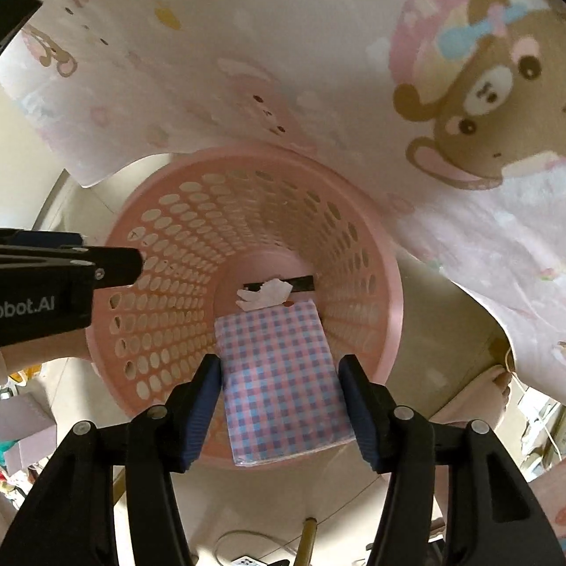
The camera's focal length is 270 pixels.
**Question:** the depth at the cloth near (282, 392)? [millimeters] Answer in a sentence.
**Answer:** The cloth near (282, 392) is at a depth of 110 mm.

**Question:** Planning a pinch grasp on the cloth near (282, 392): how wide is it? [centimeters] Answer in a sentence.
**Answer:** The cloth near (282, 392) has a width of 5.0 cm.

